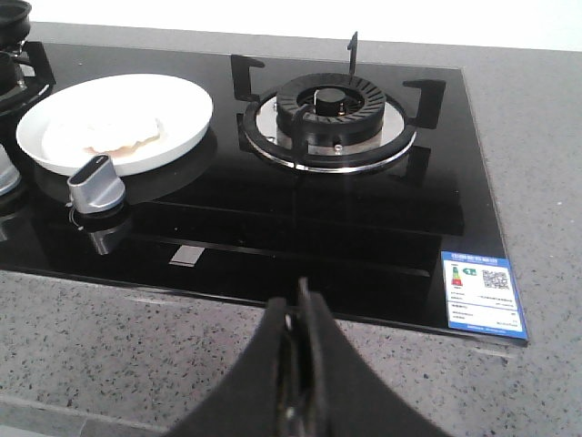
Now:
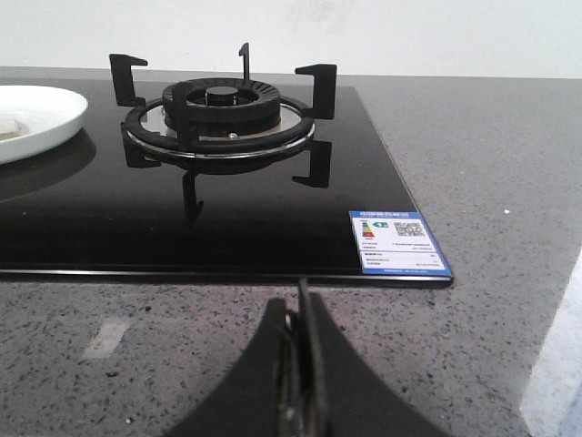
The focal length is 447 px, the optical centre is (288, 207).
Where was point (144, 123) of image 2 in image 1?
[258, 122]
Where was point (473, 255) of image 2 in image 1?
[552, 311]
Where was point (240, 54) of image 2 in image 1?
[349, 48]
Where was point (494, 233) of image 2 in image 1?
[577, 286]
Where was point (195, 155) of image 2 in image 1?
[305, 167]
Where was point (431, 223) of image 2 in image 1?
[518, 268]
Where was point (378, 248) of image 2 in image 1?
[465, 299]
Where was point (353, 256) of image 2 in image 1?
[441, 306]
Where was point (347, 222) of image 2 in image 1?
[439, 264]
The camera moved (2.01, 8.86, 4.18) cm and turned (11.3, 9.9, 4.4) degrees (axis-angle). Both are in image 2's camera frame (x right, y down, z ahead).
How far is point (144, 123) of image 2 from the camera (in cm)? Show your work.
Same point in image 1: (258, 122)
Lens distortion: small
Without the rotation = (258, 122) rotated by (-11.3, -9.9, -4.4) degrees = (177, 216)
Disparity in y = 216 - 123 = 93 px
Pixels from centre = 216 - 207 = 9 px
Depth = (focal length · move down - pixels from centre · move ahead) / disparity = (447 · 8.86 - 9 · 4.18) / 93 = (3960.42 - 37.62) / 93 = 3922.8 / 93 = 42.2 cm
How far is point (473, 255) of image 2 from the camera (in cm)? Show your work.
Same point in image 1: (552, 311)
Lens distortion: small
Without the rotation = (552, 311) rotated by (-11.3, -9.9, -4.4) degrees = (479, 378)
Disparity in y = 378 - 255 = 123 px
Pixels from centre = 378 - 207 = 171 px
Depth = (focal length · move down - pixels from centre · move ahead) / disparity = (447 · 8.86 - 171 · 4.18) / 123 = (3960.42 - 714.78) / 123 = 3245.64 / 123 = 26.4 cm
